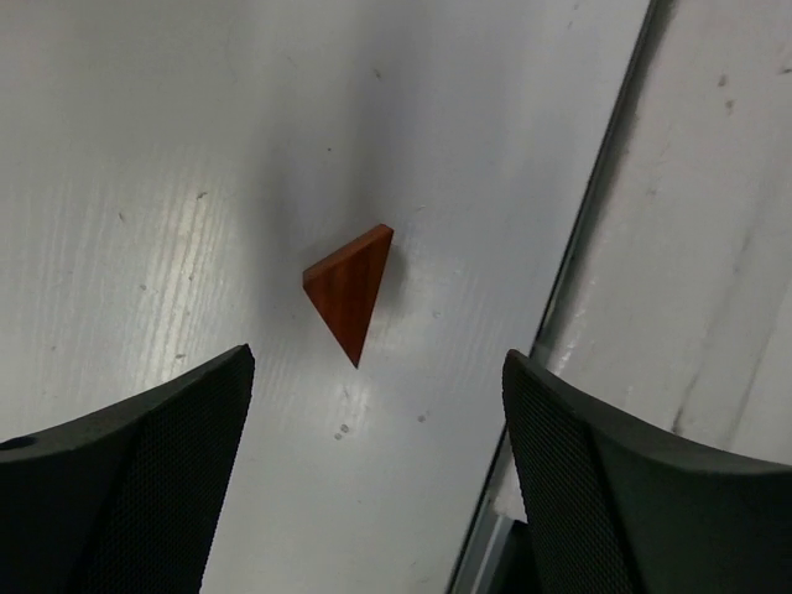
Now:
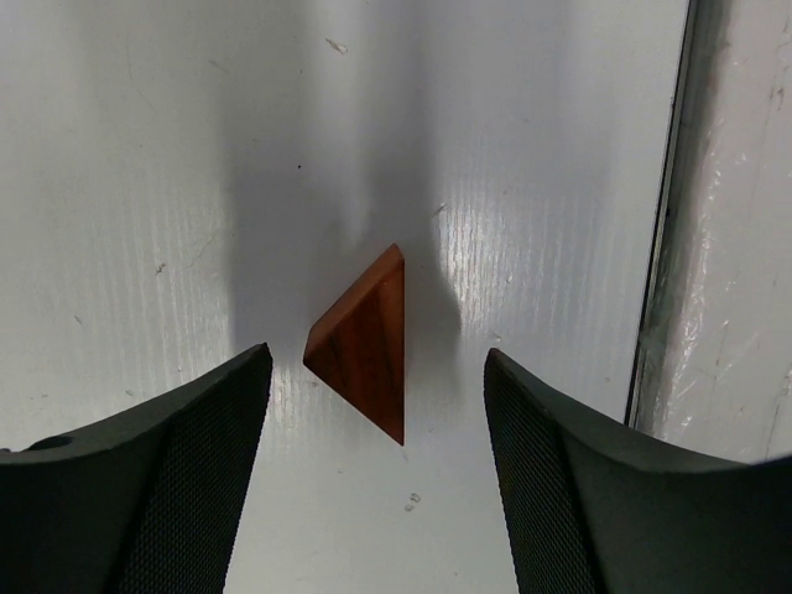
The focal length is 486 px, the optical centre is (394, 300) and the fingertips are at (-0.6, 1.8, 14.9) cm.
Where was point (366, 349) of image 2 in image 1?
[351, 288]
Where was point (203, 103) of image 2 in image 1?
[272, 83]
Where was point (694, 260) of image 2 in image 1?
[582, 291]
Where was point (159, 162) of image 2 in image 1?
[225, 116]
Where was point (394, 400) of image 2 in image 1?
[360, 332]
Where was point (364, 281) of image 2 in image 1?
[360, 240]
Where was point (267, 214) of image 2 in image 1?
[296, 177]
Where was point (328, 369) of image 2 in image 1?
[320, 297]
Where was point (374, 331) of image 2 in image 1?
[361, 276]
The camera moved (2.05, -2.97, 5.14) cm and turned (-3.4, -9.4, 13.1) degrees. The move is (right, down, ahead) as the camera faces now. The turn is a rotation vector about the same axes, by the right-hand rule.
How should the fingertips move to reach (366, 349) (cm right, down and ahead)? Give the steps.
Match in image 1: (351, 288)
Lens distortion: small
Without the rotation = (351, 288) rotated by (3.4, 9.4, -13.1) degrees = (425, 260)
Shift in y = 260 - 349 = -89 px
Pixels from centre = 260 - 300 = -40 px
Depth = (focal length · move down - pixels from centre · move ahead) / shift = (486 · (-2.97) - (-40) · 5.14) / (-89) = (-1443.42 - (-205.6)) / (-89) = -1237.82 / (-89) = 13.9 cm
Right of the camera = (x - centre x) · depth / focal length = (366 - 394) · 13.9 / 486 = -0.8 cm
Down from the camera = (y - centre y) · depth / focal length = (349 - 300) · 13.9 / 486 = 1.4 cm
Offset = (right, down, depth) - fingertips = (-0.8, 1.4, 13.9) - (-0.6, 1.8, 14.9) = (-0.2, -0.4, -1.0) cm
Would closing now pinch that exact spot? maybe
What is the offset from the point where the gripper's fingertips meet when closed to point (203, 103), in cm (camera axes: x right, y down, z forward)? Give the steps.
Match in image 1: (272, 83)
Lens distortion: small
Without the rotation = (272, 83) rotated by (3.4, 9.4, -13.1) degrees = (303, 80)
Shift in x = 303 - 203 = 100 px
Pixels from centre = 303 - 394 = -91 px
Depth = (focal length · move right - pixels from centre · move ahead) / shift = (486 · 2.05 - (-91) · 5.14) / 100 = (996.3 - (-467.74)) / 100 = 1464.04 / 100 = 14.6 cm
Right of the camera = (x - centre x) · depth / focal length = (203 - 394) · 14.6 / 486 = -5.7 cm
Down from the camera = (y - centre y) · depth / focal length = (103 - 300) · 14.6 / 486 = -5.9 cm
Offset = (right, down, depth) - fingertips = (-5.7, -5.9, 14.6) - (-0.6, 1.8, 14.9) = (-5.1, -7.7, -0.3) cm
Would closing now pinch that exact spot? no
